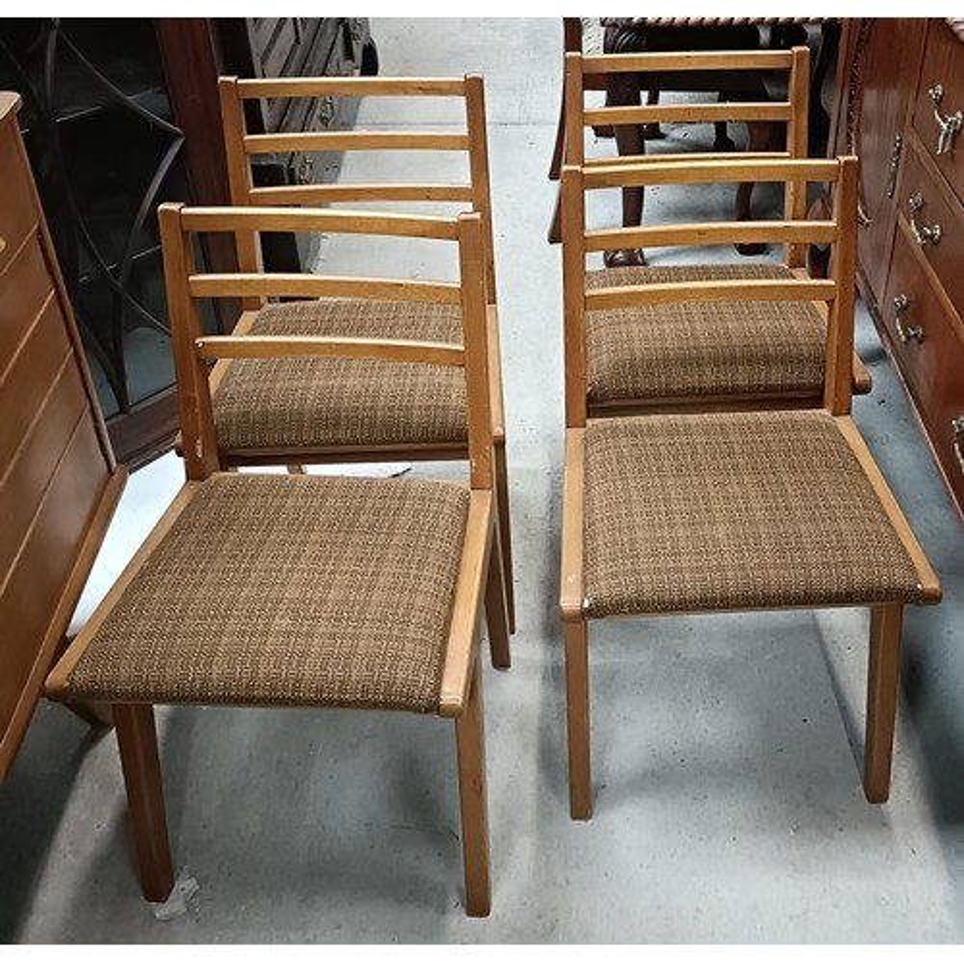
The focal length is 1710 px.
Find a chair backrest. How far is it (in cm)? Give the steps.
Pixel: (321, 286)
Endpoints: (170, 301), (482, 321)
Size in the image = sqrt((482 - 170)**2 + (321 - 301)**2) = 313 px
Real size ~ 39.3 cm
Depth = focal length * real size / size in the image = 1710 * 39.3 / 313 = 214.7 cm
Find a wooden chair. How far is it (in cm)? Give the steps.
Pixel: (301, 546)
Endpoints: (162, 899), (365, 216)
Size in the image = sqrt((365 - 162)**2 + (899 - 216)**2) = 713 px
Real size ~ 85.4 cm
Depth = focal length * real size / size in the image = 1710 * 85.4 / 713 = 204.8 cm
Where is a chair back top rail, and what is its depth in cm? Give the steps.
Pixel: (321, 222)
Endpoints: (182, 216), (457, 226)
Size in the image = sqrt((457 - 182)**2 + (226 - 216)**2) = 275 px
Real size ~ 34.0 cm
Depth = focal length * real size / size in the image = 1710 * 34.0 / 275 = 211.4 cm
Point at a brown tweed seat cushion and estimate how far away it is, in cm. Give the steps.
Pixel: (288, 598)
Endpoints: (72, 671), (461, 548)
Size in the image = sqrt((461 - 72)**2 + (671 - 548)**2) = 408 px
Real size ~ 48.1 cm
Depth = focal length * real size / size in the image = 1710 * 48.1 / 408 = 201.6 cm
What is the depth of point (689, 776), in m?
2.339
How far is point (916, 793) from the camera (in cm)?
229.0
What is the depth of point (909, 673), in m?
2.489
